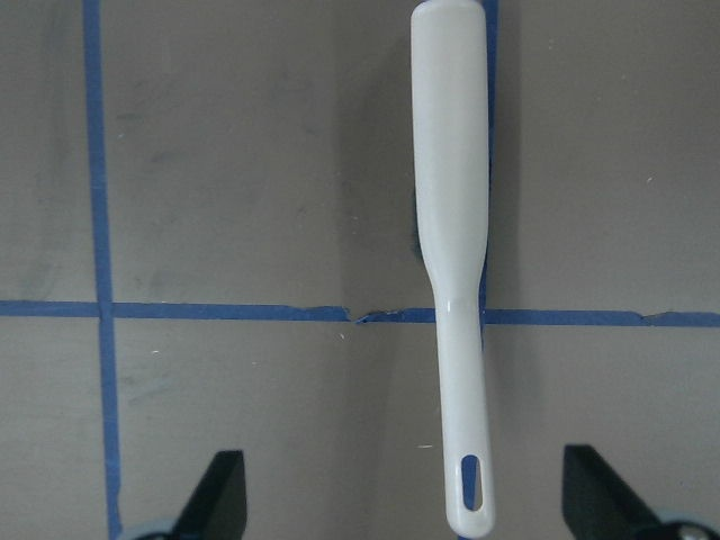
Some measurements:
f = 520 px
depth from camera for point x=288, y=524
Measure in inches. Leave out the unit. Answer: 13.9
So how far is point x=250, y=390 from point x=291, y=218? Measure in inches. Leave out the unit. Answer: 4.6
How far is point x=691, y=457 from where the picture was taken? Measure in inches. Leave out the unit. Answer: 13.9
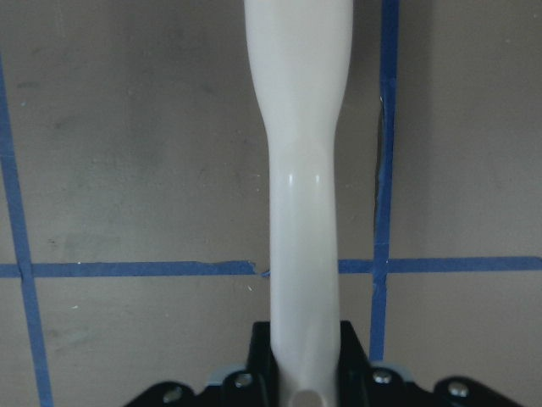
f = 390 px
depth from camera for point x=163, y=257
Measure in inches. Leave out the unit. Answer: 10.3
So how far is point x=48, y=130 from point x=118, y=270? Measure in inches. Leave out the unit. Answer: 3.9
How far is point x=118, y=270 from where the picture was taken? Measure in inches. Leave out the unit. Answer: 10.4
